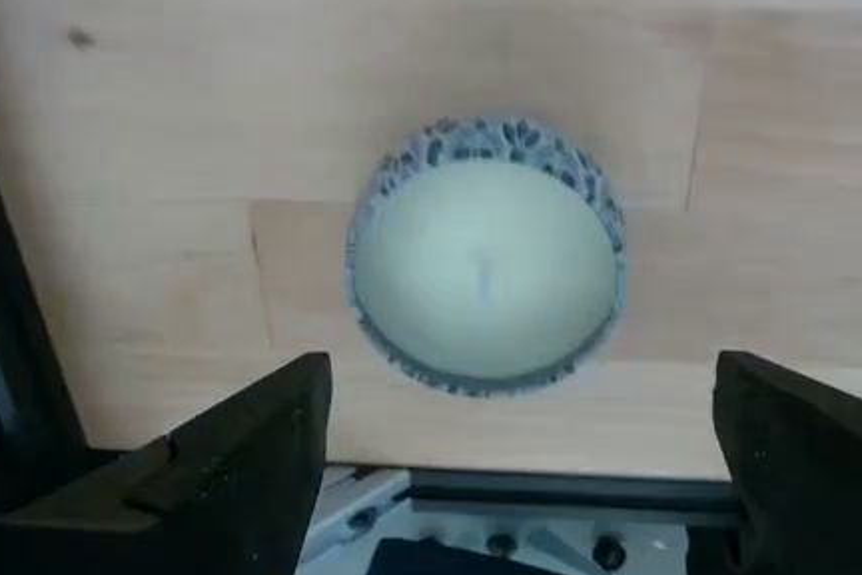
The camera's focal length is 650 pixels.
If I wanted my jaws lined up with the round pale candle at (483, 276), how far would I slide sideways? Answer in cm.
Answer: left: 0.4 centimeters
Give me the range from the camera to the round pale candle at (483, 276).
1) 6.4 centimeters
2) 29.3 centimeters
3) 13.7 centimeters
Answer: 3)
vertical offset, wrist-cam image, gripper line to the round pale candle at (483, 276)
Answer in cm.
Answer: up: 0.5 centimeters
